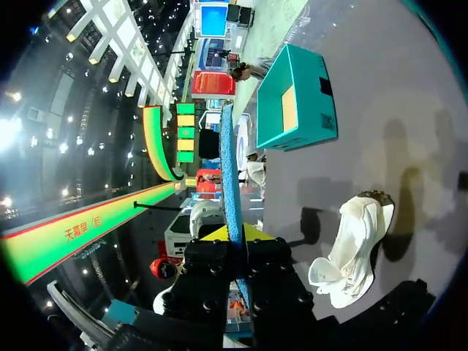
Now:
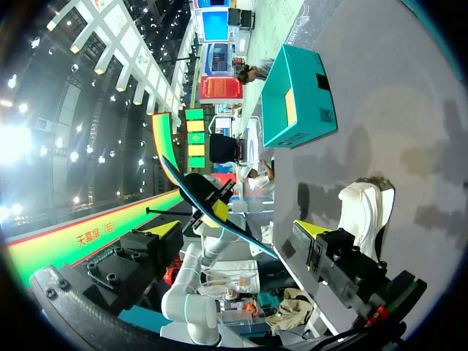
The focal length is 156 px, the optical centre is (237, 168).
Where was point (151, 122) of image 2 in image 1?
[142, 115]
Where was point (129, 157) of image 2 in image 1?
[118, 150]
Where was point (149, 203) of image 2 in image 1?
[137, 197]
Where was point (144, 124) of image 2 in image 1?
[134, 117]
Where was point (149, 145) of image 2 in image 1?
[139, 138]
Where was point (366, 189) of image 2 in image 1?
[368, 204]
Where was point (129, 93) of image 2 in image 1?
[121, 84]
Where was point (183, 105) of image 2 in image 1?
[175, 99]
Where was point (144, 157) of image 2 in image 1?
[133, 150]
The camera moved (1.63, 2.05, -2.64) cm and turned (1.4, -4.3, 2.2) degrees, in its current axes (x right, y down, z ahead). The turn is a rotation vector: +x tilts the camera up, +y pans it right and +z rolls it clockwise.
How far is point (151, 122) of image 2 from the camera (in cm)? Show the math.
Same point in image 1: (142, 115)
Lens distortion: too large to triangulate
Depth by eye: about 675.5 cm
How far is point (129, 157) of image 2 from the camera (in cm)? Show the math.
Same point in image 1: (118, 150)
Lens distortion: too large to triangulate
Depth by eye: about 567.3 cm
